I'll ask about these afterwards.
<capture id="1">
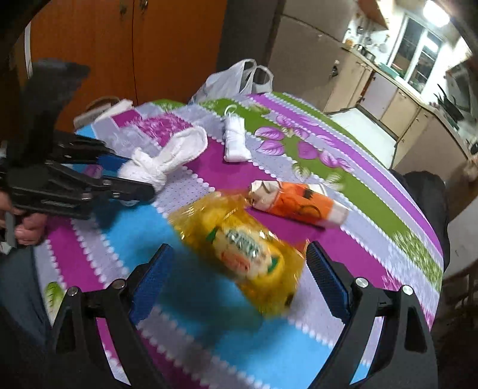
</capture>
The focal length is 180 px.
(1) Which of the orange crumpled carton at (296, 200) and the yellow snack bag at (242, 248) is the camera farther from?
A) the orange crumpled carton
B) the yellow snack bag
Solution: A
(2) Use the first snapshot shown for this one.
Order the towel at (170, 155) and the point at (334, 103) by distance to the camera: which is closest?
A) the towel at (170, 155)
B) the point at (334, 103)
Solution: A
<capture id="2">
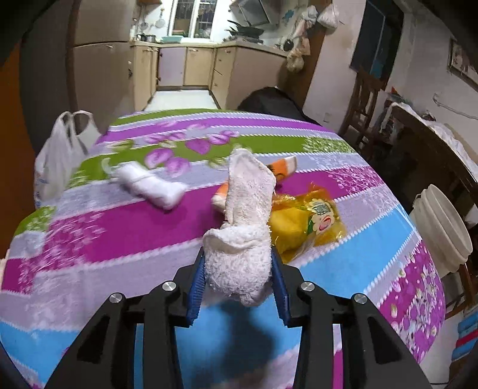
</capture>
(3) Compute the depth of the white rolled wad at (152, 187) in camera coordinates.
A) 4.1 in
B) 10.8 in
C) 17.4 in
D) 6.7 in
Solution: D
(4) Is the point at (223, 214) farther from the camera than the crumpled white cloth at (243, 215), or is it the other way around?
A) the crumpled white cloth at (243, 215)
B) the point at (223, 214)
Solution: B
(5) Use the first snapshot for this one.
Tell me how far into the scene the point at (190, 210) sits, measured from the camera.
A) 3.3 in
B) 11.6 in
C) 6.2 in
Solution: C
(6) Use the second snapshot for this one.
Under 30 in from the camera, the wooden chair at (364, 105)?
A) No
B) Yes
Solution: A
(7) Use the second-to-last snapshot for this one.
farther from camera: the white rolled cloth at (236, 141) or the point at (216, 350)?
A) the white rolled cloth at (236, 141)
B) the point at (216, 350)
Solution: A
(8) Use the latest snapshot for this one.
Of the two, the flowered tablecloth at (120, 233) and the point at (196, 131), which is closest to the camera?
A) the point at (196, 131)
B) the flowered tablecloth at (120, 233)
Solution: B
